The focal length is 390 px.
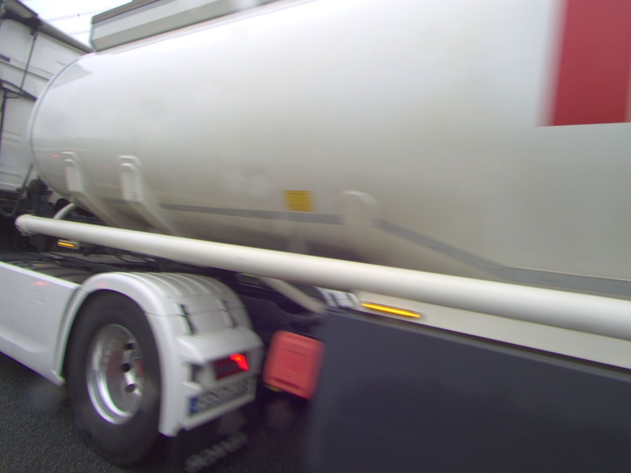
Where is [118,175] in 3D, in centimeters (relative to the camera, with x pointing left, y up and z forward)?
(141, 42, 281)

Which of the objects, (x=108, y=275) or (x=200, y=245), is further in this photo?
(x=108, y=275)

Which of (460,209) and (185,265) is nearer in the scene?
(460,209)

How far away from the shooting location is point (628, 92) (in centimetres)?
116

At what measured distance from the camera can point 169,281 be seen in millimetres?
4033

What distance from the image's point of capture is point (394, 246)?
1.84 m

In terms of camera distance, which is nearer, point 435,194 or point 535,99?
point 535,99

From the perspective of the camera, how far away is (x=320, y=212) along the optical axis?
6.35 ft

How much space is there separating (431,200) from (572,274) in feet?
1.94

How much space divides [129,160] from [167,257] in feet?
2.55

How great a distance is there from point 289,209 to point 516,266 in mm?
1136

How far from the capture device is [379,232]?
5.79ft

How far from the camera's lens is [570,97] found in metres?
1.17

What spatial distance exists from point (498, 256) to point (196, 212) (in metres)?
1.82

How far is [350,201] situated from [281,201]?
517mm

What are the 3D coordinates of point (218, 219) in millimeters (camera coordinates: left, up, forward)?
(647, 107, 2615)

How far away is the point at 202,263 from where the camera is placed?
2.22 meters

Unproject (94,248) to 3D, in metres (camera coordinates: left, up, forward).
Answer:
(1.64, -0.09, 2.90)

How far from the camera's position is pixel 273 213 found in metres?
2.20

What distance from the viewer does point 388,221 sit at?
1.75 meters

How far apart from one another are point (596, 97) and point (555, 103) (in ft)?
0.36

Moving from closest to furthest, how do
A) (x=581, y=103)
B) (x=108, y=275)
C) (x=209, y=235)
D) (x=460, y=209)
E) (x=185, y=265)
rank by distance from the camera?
1. (x=581, y=103)
2. (x=460, y=209)
3. (x=185, y=265)
4. (x=209, y=235)
5. (x=108, y=275)

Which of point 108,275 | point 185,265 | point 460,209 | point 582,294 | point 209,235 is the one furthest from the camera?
point 108,275
